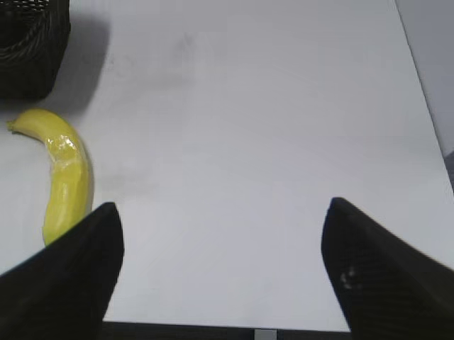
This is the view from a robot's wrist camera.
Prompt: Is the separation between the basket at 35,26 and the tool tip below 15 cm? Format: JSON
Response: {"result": false}

